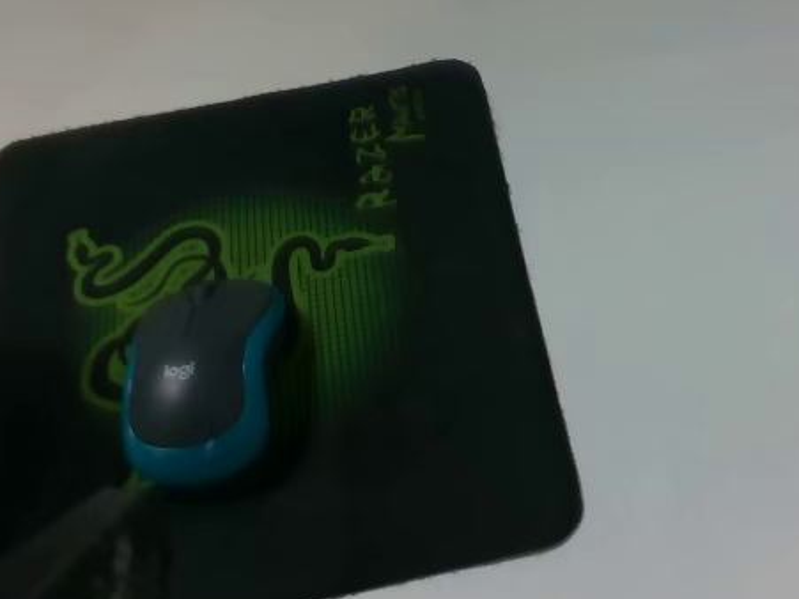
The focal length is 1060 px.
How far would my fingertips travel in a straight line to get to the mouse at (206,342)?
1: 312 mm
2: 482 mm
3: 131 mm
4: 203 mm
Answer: 1
